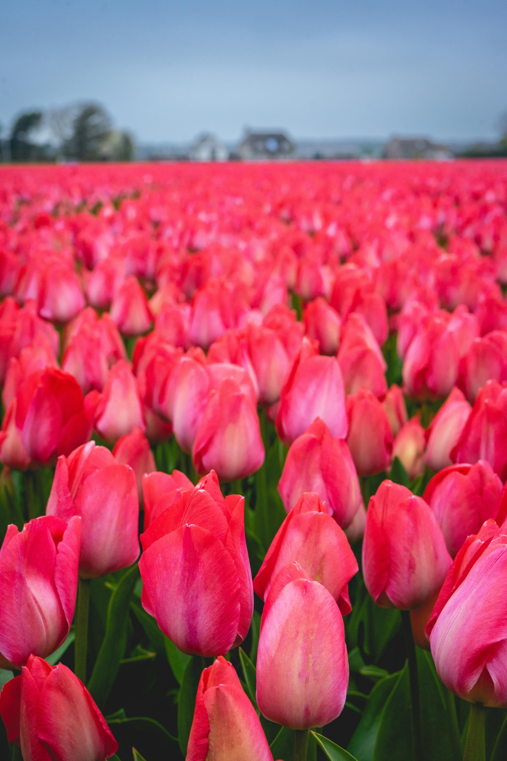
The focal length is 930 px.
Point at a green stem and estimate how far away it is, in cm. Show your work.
Position in the image: (82, 628)
Opposite edges: (83, 683), (84, 578)
Apparent size = sqrt((84 - 83)^2 + (683 - 578)^2) = 105 px
Physical size: about 4.9 cm
Distance = focal length * physical size / apparent size = 930 * 4.9 / 105 = 43.4 cm
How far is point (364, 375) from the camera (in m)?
0.584
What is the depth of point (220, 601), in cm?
35.6
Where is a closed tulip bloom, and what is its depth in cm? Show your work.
Position in the image: (198, 571)
Opposite edges: (197, 485), (201, 654)
Apparent size = sqrt((201 - 197)^2 + (654 - 485)^2) = 169 px
Physical size: about 6.4 cm
Distance = focal length * physical size / apparent size = 930 * 6.4 / 169 = 35.2 cm
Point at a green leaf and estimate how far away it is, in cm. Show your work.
Position in the image: (112, 638)
Opposite edges: (97, 705), (132, 566)
Apparent size = sqrt((132 - 97)^2 + (705 - 566)^2) = 143 px
Physical size: about 7.2 cm
Distance = focal length * physical size / apparent size = 930 * 7.2 / 143 = 46.8 cm
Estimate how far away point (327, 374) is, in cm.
50.3
